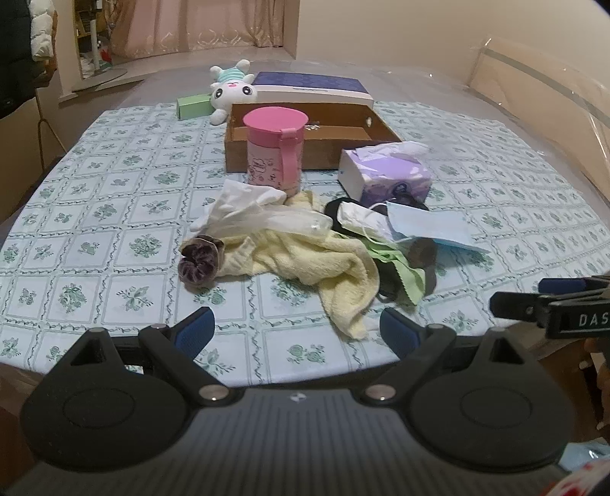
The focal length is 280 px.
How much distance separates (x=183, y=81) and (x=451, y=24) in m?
1.629

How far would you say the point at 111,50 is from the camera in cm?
151.1

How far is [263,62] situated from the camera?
1229 millimetres

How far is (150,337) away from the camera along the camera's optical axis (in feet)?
0.278

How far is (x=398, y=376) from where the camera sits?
0.066 meters

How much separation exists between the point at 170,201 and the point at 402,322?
0.426 metres

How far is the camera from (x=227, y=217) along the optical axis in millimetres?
349

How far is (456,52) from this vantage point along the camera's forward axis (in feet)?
4.413

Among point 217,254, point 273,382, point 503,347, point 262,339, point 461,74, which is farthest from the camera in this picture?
point 461,74

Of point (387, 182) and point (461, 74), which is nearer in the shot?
point (387, 182)

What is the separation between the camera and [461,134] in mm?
749

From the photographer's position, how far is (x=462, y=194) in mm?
521

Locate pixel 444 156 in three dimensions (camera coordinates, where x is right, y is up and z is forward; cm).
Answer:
(36.8, 21.4, 62.4)

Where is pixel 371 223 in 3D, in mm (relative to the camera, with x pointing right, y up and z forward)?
(97, 24, 361)

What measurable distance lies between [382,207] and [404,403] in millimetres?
399

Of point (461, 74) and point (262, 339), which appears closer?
point (262, 339)

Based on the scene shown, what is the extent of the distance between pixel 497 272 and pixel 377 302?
0.225 metres

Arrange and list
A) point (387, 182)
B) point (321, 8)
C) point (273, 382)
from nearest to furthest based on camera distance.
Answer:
1. point (273, 382)
2. point (387, 182)
3. point (321, 8)

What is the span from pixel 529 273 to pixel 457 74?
1.752 m

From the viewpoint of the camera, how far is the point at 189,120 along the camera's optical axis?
68.3 centimetres

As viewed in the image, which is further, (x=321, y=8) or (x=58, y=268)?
(x=321, y=8)

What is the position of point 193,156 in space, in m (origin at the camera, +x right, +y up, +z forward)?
(-0.214, 0.176, 0.544)

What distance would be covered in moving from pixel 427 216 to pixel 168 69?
1457mm
